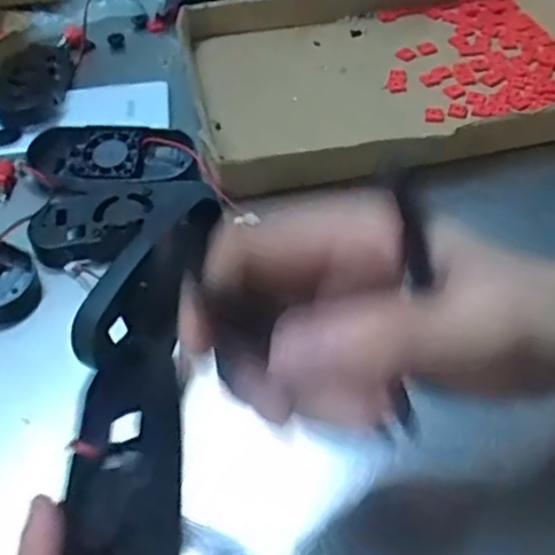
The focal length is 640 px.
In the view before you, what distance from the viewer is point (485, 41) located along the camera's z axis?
53.1 centimetres

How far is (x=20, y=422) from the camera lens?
32.3 cm

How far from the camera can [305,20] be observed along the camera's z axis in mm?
573

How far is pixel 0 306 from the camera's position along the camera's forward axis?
363 millimetres

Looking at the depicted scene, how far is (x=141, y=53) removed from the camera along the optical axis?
0.57 meters

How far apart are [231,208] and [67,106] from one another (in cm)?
17.8

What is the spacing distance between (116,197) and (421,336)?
11.23 inches

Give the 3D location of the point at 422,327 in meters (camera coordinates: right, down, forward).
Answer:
(0.039, 0.013, 0.171)

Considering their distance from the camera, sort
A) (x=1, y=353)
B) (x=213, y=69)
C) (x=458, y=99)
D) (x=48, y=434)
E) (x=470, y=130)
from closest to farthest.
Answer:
(x=48, y=434) → (x=1, y=353) → (x=470, y=130) → (x=458, y=99) → (x=213, y=69)

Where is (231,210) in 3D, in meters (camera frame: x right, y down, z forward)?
(-0.030, -0.044, 0.410)

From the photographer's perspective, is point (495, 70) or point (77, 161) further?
point (495, 70)

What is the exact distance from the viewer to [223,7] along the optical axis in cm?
55.0

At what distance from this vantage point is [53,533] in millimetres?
203

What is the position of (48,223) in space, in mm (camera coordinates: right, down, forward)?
(-142, -34, 395)

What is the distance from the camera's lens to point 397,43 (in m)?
0.54

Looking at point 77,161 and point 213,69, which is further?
point 213,69

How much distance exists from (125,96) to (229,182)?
0.15m

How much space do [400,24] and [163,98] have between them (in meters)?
0.23

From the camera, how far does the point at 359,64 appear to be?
521 millimetres

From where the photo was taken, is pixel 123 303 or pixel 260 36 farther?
pixel 260 36

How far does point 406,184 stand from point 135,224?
0.18 meters

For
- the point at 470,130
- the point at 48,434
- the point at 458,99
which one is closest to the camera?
the point at 48,434

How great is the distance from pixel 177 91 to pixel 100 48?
0.404ft
